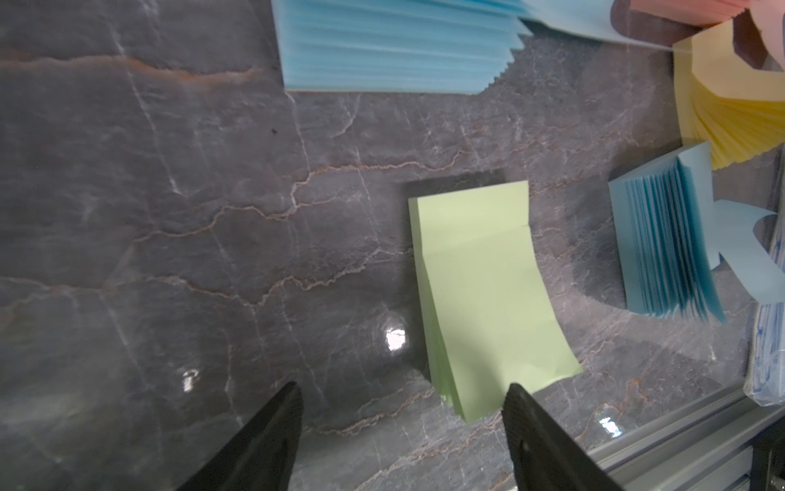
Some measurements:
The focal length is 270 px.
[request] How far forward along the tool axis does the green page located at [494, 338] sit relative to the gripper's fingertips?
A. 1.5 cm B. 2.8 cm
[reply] A
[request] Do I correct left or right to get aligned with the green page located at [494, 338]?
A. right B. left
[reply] A
